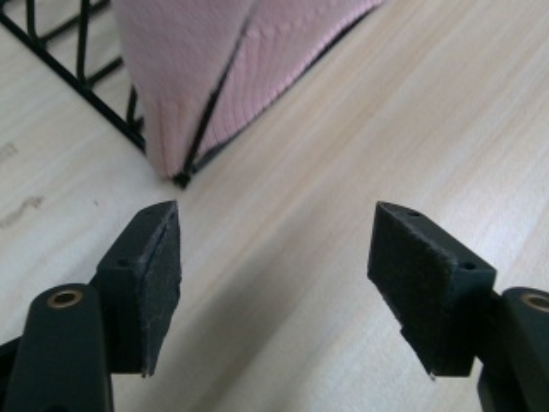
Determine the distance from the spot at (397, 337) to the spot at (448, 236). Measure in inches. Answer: 2.9 in
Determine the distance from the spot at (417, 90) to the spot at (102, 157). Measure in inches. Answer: 5.8 in
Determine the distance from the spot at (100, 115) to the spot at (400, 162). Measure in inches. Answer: 5.2 in
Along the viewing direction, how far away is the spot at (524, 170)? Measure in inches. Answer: 6.9 in
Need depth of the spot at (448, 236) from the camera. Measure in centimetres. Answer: 8.4 cm
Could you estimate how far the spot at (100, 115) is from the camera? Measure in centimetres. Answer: 15.5 cm
